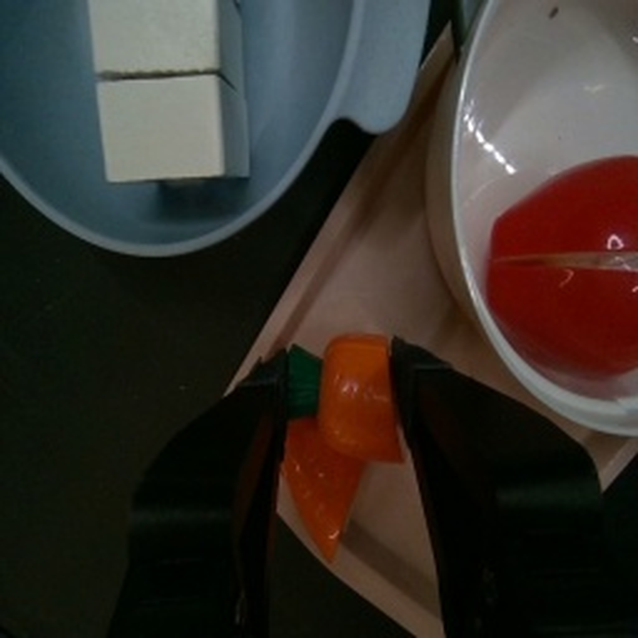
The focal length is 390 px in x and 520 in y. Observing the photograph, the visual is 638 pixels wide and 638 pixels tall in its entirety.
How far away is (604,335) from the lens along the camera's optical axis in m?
0.121

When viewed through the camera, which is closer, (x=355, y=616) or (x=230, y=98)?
(x=230, y=98)

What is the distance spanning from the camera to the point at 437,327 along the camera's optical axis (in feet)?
0.558

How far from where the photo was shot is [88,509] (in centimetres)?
19.7

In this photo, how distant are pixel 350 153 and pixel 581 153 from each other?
3.65 inches

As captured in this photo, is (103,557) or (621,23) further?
(103,557)

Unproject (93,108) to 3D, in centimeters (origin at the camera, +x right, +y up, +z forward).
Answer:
(-9.1, 6.3, 15.5)

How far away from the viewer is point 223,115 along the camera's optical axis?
128 millimetres

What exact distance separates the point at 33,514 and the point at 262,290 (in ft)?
0.489

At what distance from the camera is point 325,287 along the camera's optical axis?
169mm

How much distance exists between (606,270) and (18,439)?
253 millimetres

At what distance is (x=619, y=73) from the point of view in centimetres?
15.0

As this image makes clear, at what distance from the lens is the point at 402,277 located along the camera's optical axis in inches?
6.61

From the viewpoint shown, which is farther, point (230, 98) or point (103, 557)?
point (103, 557)

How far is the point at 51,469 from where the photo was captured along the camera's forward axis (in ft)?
0.636

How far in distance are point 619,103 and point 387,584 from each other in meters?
0.182

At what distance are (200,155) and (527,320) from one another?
0.117 meters

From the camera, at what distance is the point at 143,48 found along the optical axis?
0.406 ft

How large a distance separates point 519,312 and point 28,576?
254mm

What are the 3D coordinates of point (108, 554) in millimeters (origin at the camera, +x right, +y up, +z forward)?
(-110, -92, 201)

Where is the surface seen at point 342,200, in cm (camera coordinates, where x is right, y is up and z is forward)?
(0.9, 3.4, 15.4)
